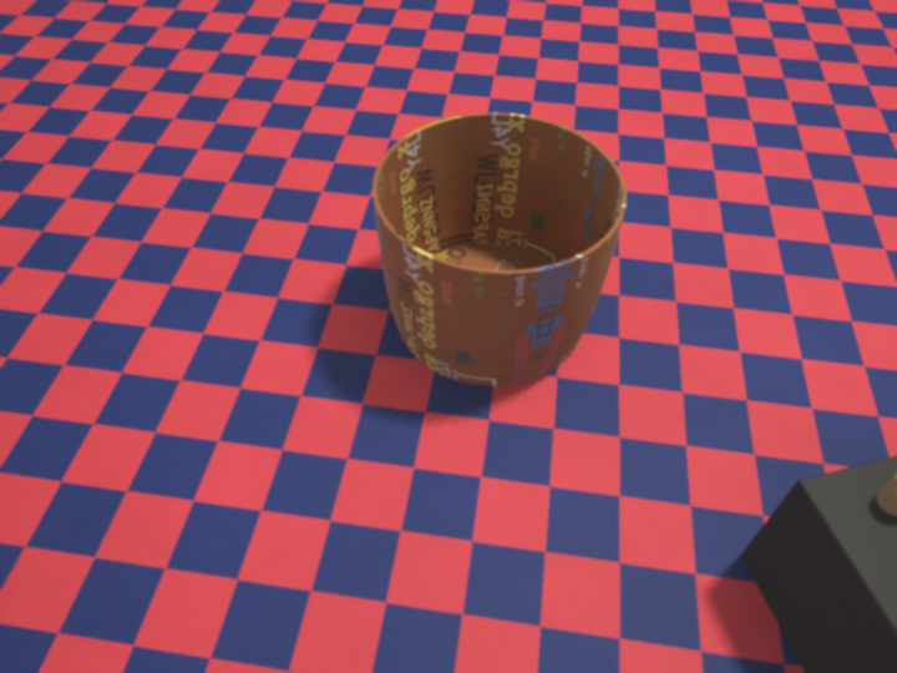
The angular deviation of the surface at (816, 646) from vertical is 0°.
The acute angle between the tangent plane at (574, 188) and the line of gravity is 2°.
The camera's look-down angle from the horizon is 50°.
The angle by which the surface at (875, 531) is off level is 0°.
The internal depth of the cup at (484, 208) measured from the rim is 67 millimetres.
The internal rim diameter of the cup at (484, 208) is 91 millimetres.
